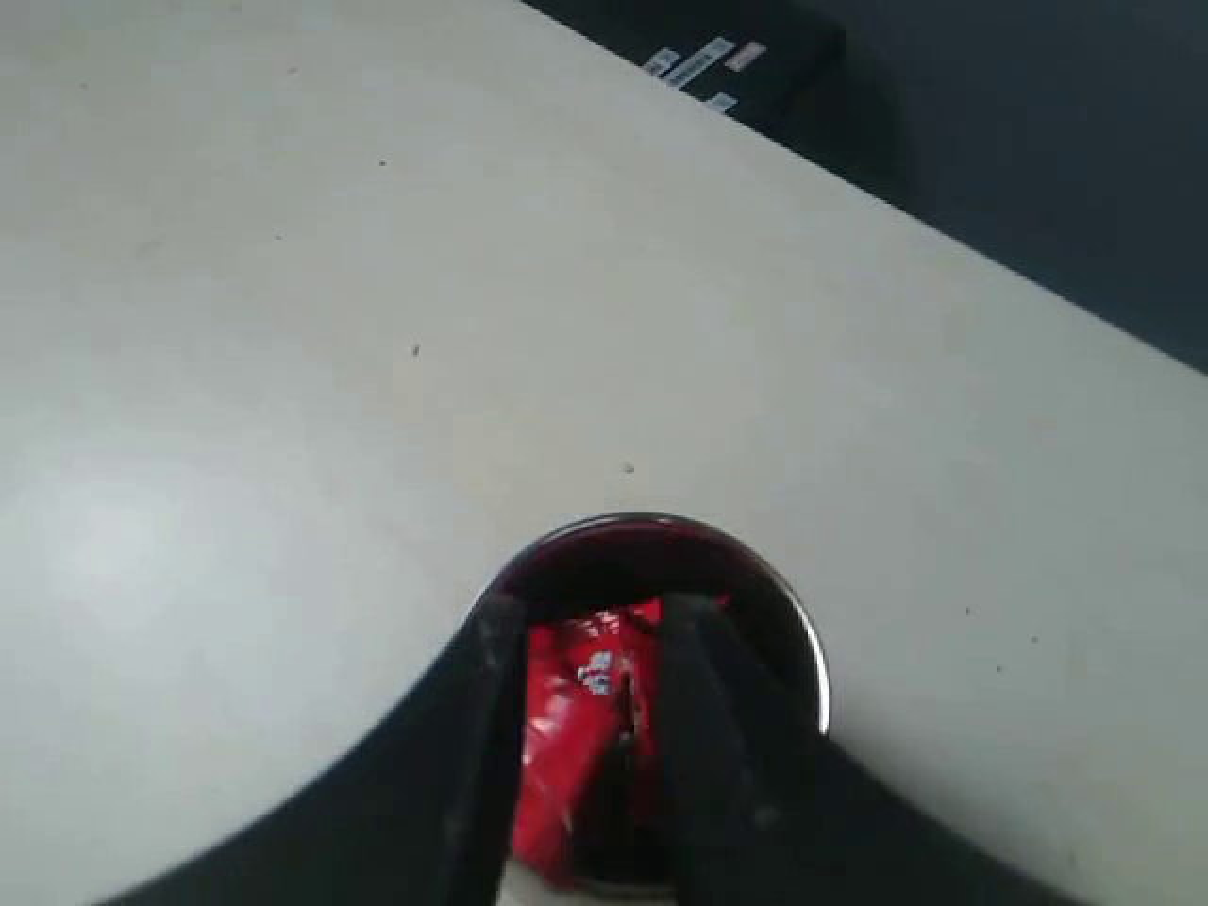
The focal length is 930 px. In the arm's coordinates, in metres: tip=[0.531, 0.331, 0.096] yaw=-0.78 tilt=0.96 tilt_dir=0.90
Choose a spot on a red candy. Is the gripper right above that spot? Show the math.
Red candy: pixel (569, 738)
Going straight down, the gripper lands at: (623, 732)
Offset right in the picture ≈ -0.009 m
Offset up in the picture ≈ -0.001 m
Picture right, in the arm's axes = (cos(yaw), sin(yaw)) = (cos(-0.78), sin(-0.78)) = (0.711, -0.703)
Picture up, in the arm's axes = (-sin(yaw), cos(yaw)) = (0.703, 0.711)
Move = offset right × picture right + offset up × picture up = -0.009 × (0.711, -0.703) + (-0.001) × (0.703, 0.711) = (-0.007, 0.006) m
Goal = tip + move = (0.531, 0.331) + (-0.007, 0.006) = (0.524, 0.337) m
Distance to move = √((-0.007)² + 0.006²) = 0.009 m
Lined up (within 0.02 m)? 0.009 < 0.02, so yes
